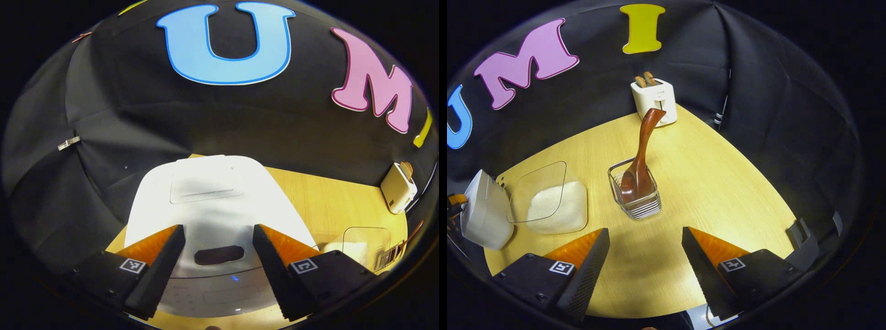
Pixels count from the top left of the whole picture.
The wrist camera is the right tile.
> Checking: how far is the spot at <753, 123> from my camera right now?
55.7 centimetres
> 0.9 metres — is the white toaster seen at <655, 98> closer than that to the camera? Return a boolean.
true
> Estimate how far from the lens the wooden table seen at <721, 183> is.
33.6 centimetres
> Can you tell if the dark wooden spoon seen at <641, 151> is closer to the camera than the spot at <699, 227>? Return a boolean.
true
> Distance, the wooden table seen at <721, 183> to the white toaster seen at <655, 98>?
34.7 centimetres
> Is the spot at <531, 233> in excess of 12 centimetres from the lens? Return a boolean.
true
